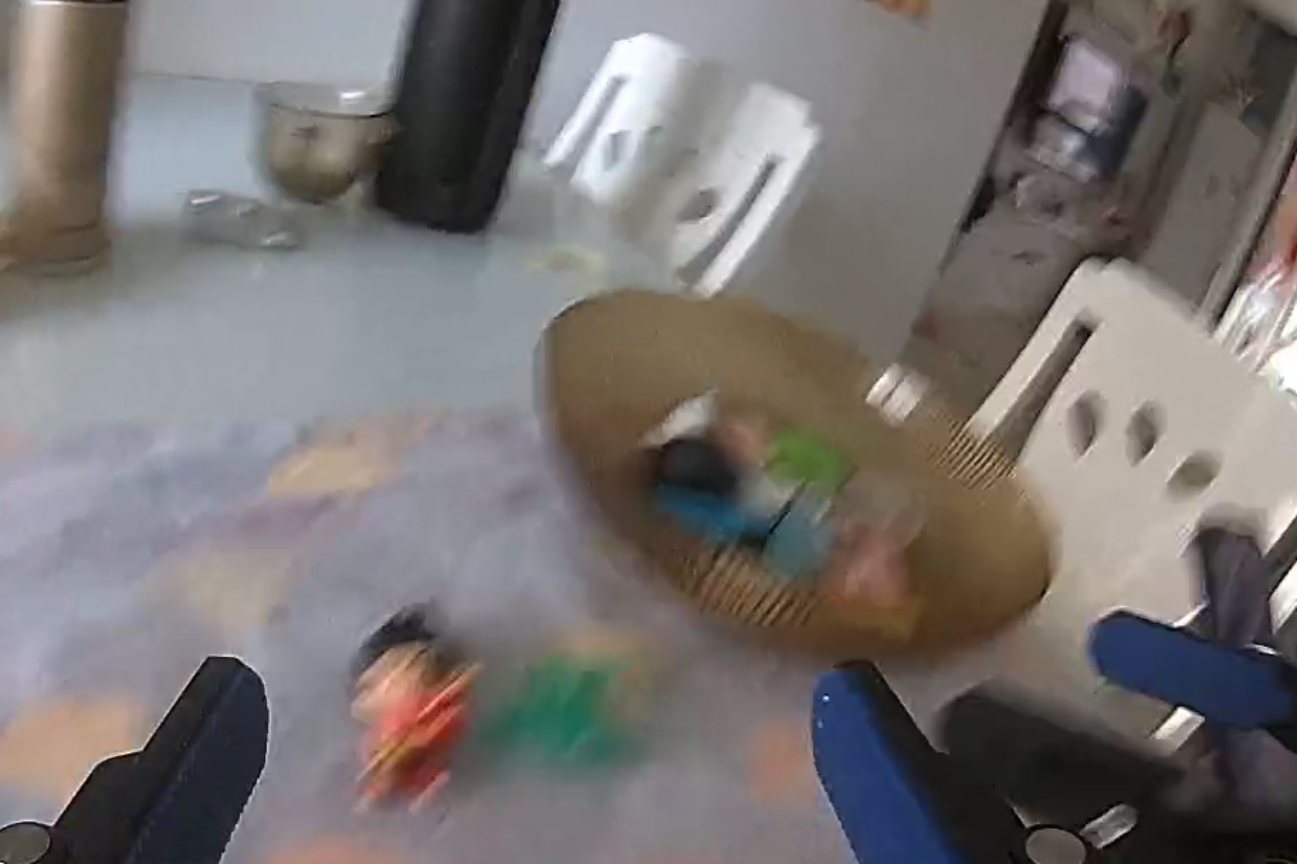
Does hugging the right side of the frame give less or more clearance from the bowl at (324, 141) than hugging the left side?
Answer: More
If the bowl at (324, 141) were shoved to the left across the picture, would it head toward the middle or the edge?
Answer: The edge
